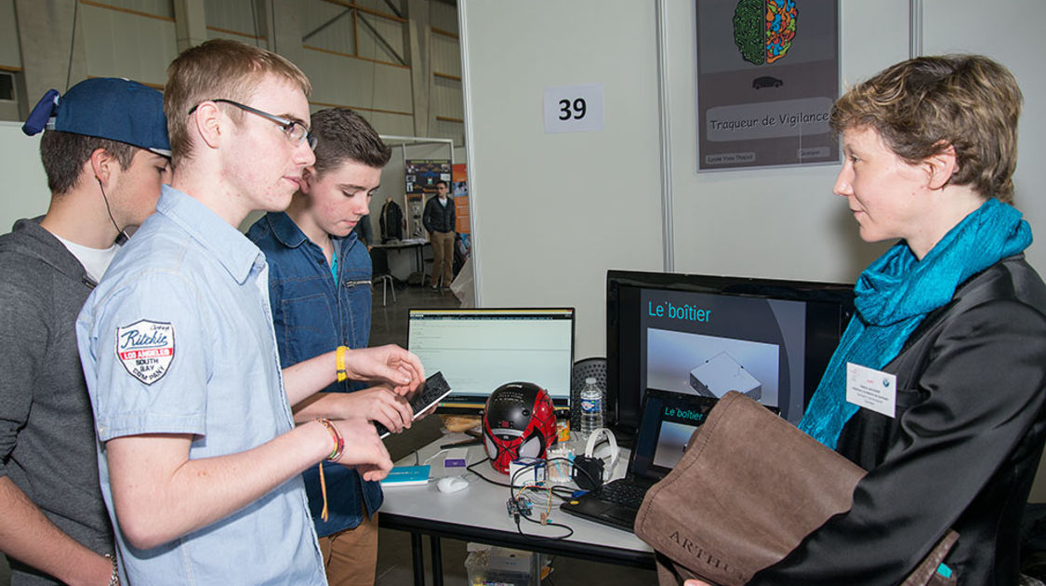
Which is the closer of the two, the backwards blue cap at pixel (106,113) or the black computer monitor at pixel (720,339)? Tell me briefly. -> That would be the backwards blue cap.
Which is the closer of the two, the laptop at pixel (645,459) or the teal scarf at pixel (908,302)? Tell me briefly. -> That would be the teal scarf.
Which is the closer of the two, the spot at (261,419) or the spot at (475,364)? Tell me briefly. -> That would be the spot at (261,419).
